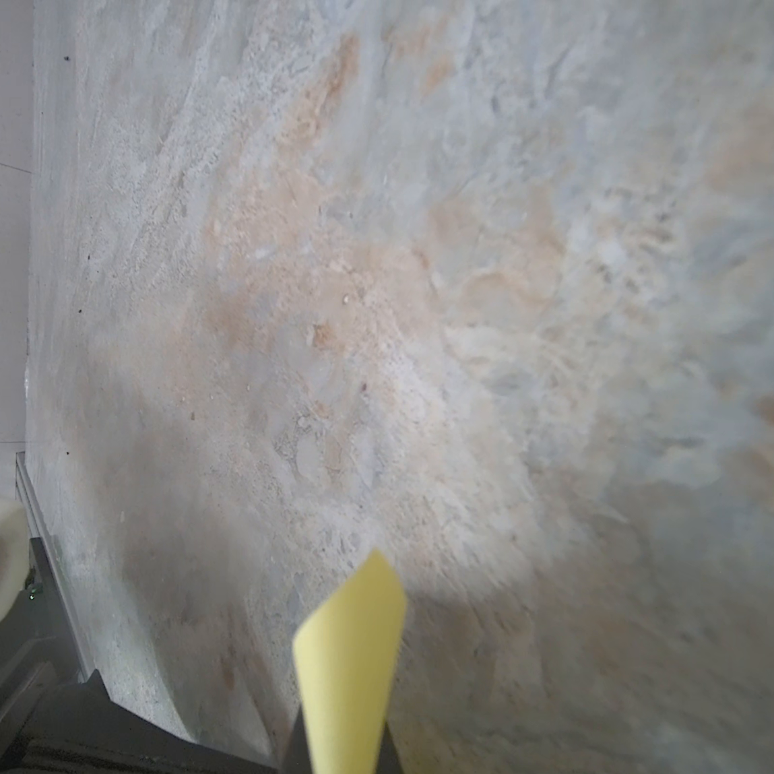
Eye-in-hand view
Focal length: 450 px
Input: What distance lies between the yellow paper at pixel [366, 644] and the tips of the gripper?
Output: 2.0 centimeters
